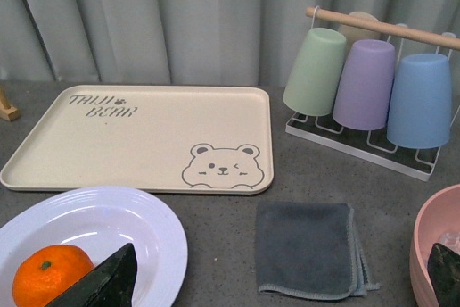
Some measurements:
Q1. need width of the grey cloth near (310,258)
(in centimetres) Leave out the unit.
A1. 12.2

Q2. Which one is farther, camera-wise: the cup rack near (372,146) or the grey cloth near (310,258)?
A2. cup rack

